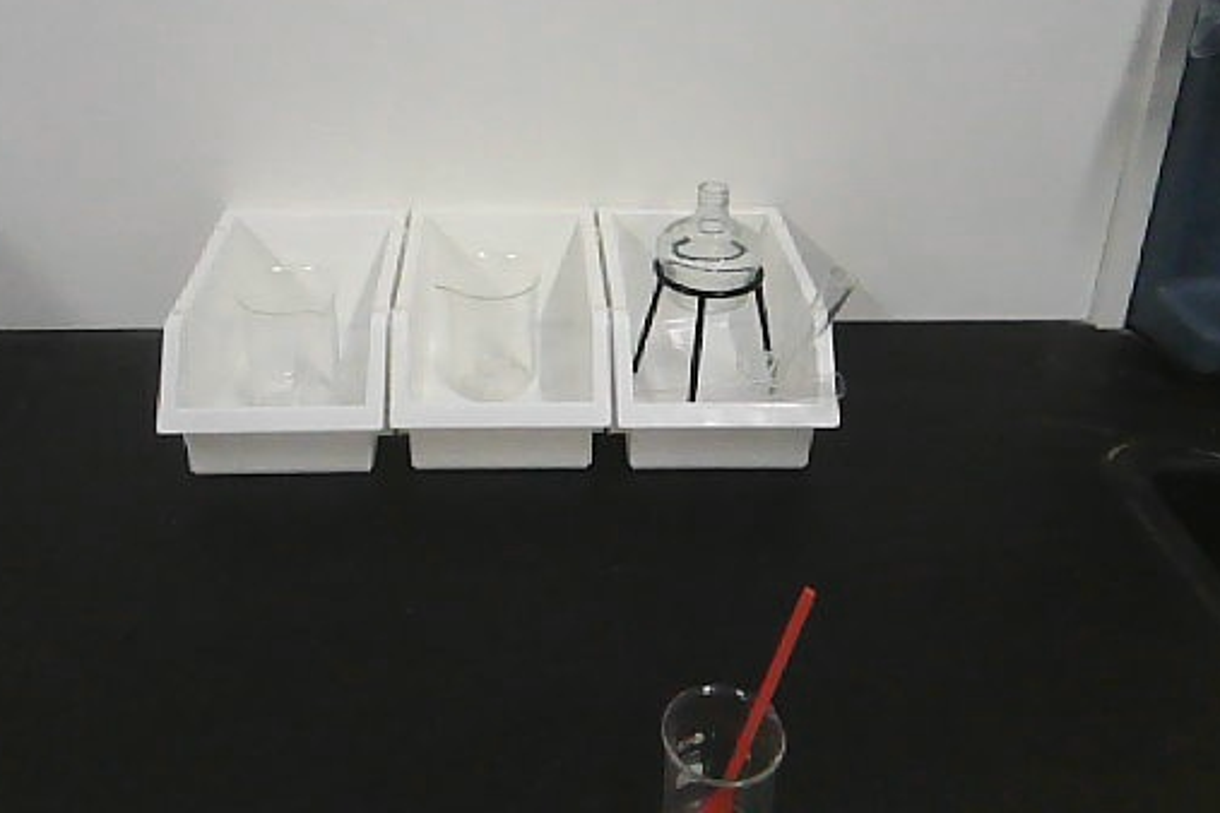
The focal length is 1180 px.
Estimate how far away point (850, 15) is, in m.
0.943
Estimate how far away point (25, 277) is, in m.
1.033
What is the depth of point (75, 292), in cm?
103.7
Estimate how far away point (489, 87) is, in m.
0.967
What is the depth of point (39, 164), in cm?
98.9
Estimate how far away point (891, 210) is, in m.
1.013
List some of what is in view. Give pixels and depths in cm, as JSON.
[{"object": "clear glass funnel", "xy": [804, 294], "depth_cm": 88.5}]
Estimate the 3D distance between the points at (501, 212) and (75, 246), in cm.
36.7
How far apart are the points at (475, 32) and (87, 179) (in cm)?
35.0
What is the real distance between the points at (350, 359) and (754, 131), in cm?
38.6
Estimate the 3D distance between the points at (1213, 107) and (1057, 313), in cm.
22.1
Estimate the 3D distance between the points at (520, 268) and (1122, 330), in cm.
52.6
